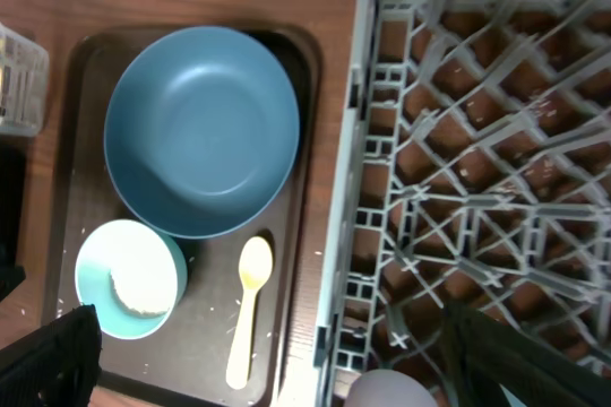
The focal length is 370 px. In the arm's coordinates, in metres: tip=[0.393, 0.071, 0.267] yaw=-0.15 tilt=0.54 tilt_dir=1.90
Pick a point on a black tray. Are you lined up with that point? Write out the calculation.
Black tray: pixel (165, 367)
Going straight down, the gripper lands at: (329, 261)
Gap right in the picture ≈ -0.189 m
Gap up in the picture ≈ -0.138 m
Picture right, in the arm's axes = (cos(yaw), sin(yaw)) = (cos(-0.15), sin(-0.15)) = (0.989, -0.149)
Picture up, in the arm's axes = (-sin(yaw), cos(yaw)) = (0.149, 0.989)
Move = gap right × picture right + gap up × picture up = -0.189 × (0.989, -0.149) + (-0.138) × (0.149, 0.989) = (-0.207, -0.108) m
New position = tip + move = (0.393, 0.071) + (-0.207, -0.108) = (0.186, -0.037) m
Length of the move = √((-0.207)² + (-0.108)²) = 0.233 m
Lined up (within 0.02 m)? 0.233 ≥ 0.02, so no
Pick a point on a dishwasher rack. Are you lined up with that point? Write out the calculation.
Dishwasher rack: pixel (479, 209)
Going straight down, the gripper lands at: (329, 261)
Gap right in the picture ≈ 0.119 m
Gap up in the picture ≈ 0.039 m
Picture right, in the arm's axes = (cos(yaw), sin(yaw)) = (cos(-0.15), sin(-0.15)) = (0.989, -0.149)
Picture up, in the arm's axes = (-sin(yaw), cos(yaw)) = (0.149, 0.989)
Move = gap right × picture right + gap up × picture up = 0.119 × (0.989, -0.149) + 0.039 × (0.149, 0.989) = (0.124, 0.021) m
New position = tip + move = (0.393, 0.071) + (0.124, 0.021) = (0.517, 0.092) m
Length of the move = √(0.124² + 0.021²) = 0.126 m
Lined up (within 0.02 m)? 0.126 ≥ 0.02, so no
